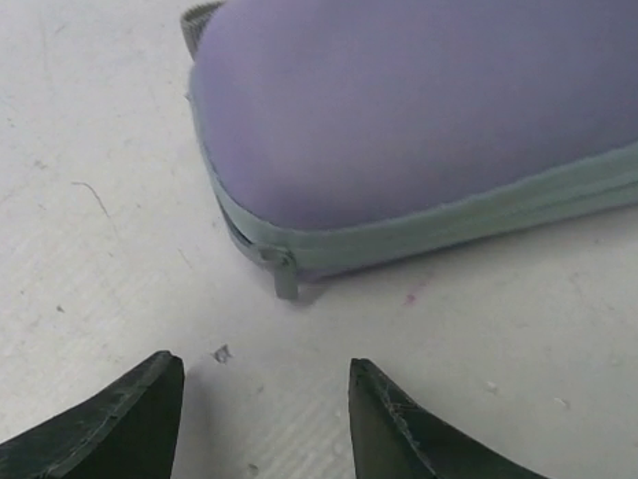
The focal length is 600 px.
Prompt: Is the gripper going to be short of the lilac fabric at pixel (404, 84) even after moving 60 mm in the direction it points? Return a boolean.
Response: False

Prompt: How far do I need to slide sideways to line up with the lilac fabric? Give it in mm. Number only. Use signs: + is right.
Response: 30

